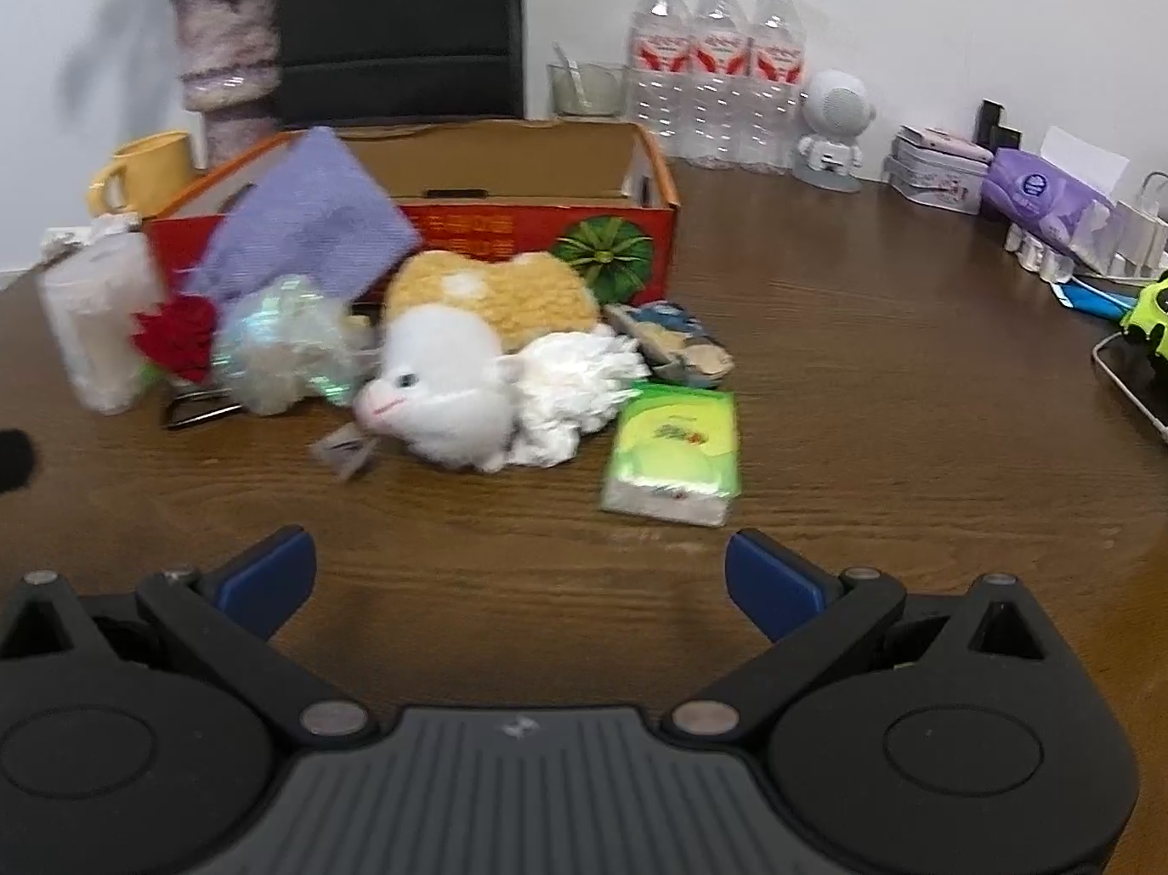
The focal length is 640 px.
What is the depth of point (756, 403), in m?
0.308
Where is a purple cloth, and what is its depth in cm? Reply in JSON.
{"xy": [320, 221], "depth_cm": 33.1}
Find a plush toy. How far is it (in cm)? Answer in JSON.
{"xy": [528, 297], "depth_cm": 30.0}
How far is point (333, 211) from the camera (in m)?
0.330
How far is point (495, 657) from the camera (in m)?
0.196
